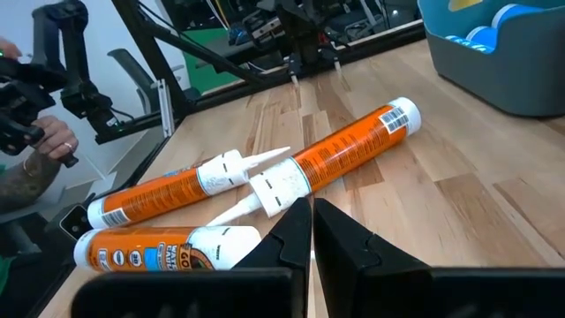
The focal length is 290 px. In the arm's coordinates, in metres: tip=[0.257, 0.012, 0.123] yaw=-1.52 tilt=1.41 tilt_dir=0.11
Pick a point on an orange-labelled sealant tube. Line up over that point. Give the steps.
Orange-labelled sealant tube: at (144, 248)
Going straight down, the gripper lands: below the picture
Error right in the picture ≈ -0.201 m
Error up in the picture ≈ 0.123 m
Picture right, in the arm's axes = (cos(yaw), sin(yaw)) = (cos(-1.52), sin(-1.52)) = (0.051, -0.999)
Picture up, in the arm's axes = (-sin(yaw), cos(yaw)) = (0.999, 0.051)
Move = error right × picture right + error up × picture up = -0.201 × (0.051, -0.999) + 0.123 × (0.999, 0.051) = (0.113, 0.207) m
New position = tip + move = (0.257, 0.012) + (0.113, 0.207) = (0.370, 0.219) m
Length of the move = √(0.113² + 0.207²) = 0.236 m
Lined up before the move (within 0.02 m)? 0.236 ≥ 0.02, so no
